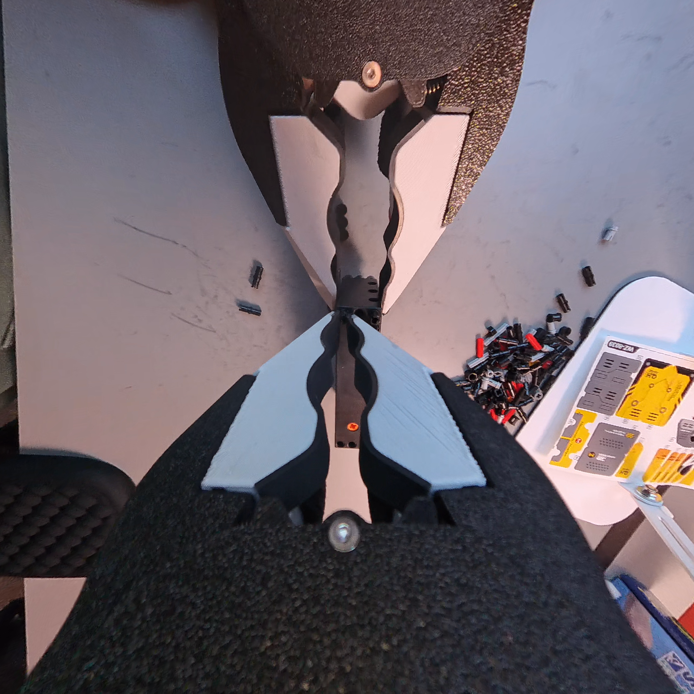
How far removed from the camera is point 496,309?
0.764ft

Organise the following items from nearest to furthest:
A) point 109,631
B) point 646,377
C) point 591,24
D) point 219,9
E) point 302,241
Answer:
point 109,631
point 219,9
point 302,241
point 591,24
point 646,377

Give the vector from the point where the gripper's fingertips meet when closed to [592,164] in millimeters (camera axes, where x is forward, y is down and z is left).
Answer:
(50, -113, -171)

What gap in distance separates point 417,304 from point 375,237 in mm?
60

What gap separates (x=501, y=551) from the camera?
50 mm

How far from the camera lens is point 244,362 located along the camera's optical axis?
0.777ft

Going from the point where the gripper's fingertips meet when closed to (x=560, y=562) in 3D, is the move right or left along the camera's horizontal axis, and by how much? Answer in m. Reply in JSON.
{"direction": "right", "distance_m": 0.038}

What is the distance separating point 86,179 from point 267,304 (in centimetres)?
13.8

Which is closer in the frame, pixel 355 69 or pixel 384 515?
pixel 355 69

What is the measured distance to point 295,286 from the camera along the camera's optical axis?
220 mm

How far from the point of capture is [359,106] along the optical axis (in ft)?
0.379

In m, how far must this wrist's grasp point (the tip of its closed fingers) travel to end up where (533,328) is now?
0.176

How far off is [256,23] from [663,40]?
10.48 inches

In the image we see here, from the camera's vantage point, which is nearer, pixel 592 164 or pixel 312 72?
pixel 312 72

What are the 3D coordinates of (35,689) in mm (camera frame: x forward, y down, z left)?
(39, 46, 42)

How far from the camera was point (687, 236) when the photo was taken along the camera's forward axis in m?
0.222

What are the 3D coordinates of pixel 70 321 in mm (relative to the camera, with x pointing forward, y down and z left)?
(219, -19, 208)

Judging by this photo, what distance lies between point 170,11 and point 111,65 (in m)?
0.046

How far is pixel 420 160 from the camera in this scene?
110 millimetres

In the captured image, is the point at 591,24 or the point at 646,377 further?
the point at 646,377

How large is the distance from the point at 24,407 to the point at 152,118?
0.245 m

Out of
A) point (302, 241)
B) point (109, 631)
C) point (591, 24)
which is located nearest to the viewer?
point (109, 631)

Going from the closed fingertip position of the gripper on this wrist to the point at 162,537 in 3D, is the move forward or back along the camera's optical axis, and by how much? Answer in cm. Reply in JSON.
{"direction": "back", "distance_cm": 9.8}

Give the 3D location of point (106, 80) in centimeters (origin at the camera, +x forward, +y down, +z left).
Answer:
(17.5, -16.0, 14.5)

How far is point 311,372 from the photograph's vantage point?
9.6 centimetres

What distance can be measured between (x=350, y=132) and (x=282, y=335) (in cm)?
14.7

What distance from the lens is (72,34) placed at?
168 millimetres
